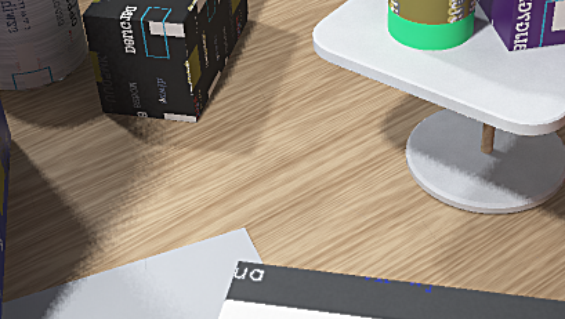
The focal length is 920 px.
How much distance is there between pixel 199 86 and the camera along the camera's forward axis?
58.9 centimetres

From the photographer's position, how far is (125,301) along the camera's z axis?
0.481 m

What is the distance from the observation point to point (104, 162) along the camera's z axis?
1.865 feet

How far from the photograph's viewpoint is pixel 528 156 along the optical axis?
538 millimetres

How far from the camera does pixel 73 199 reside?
54.4cm

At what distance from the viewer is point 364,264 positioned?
493 mm

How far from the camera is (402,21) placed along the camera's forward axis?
1.452 feet

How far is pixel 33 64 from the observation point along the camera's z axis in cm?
61.1
